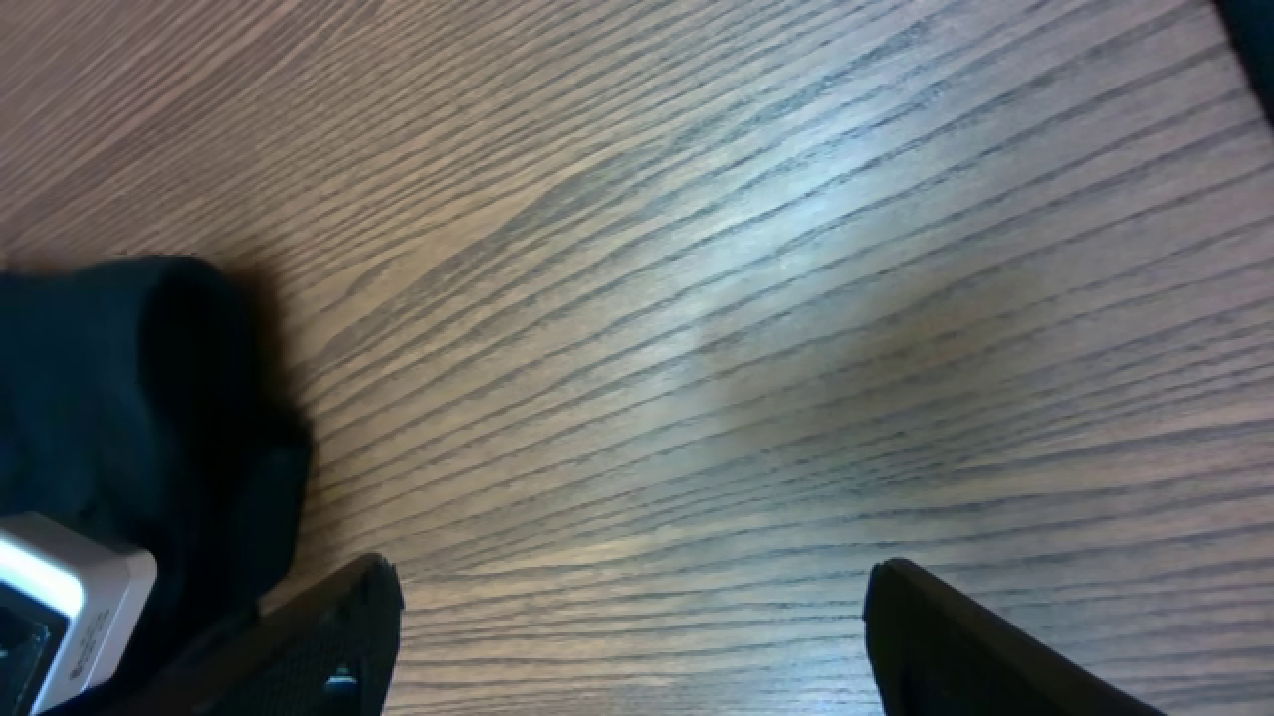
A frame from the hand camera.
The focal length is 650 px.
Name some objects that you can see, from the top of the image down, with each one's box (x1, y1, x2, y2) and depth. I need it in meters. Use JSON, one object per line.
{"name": "black cloth", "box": [0, 257, 311, 682], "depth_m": 0.215}
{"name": "white electronic device", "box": [0, 513, 157, 716], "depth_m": 0.169}

